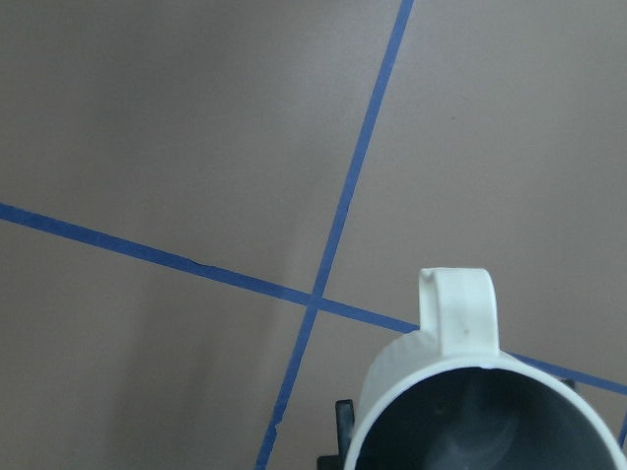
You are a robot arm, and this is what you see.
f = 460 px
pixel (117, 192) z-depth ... 31.6 cm
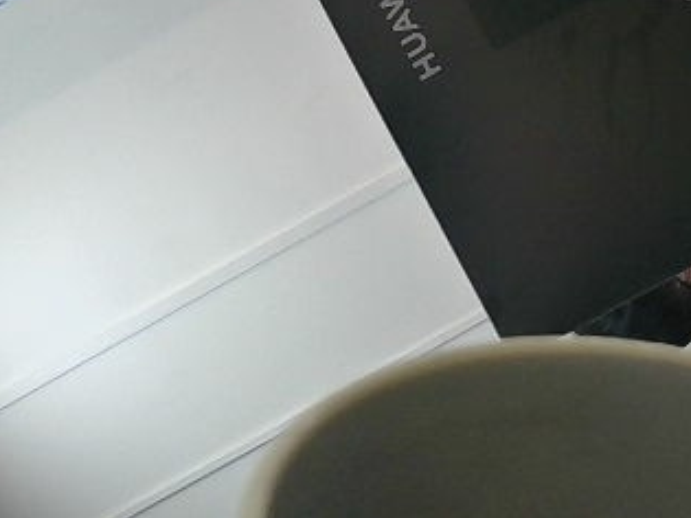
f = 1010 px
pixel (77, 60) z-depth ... 258.5 cm
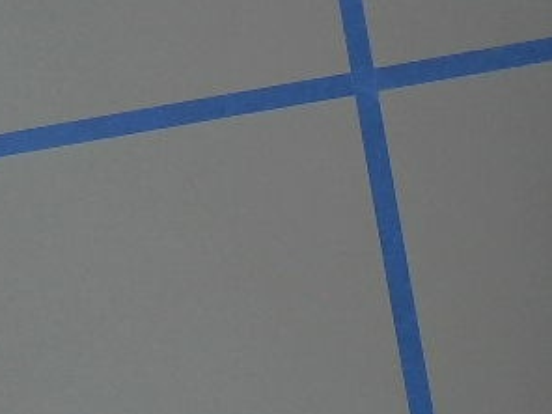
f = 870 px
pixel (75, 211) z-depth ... 37.8 cm
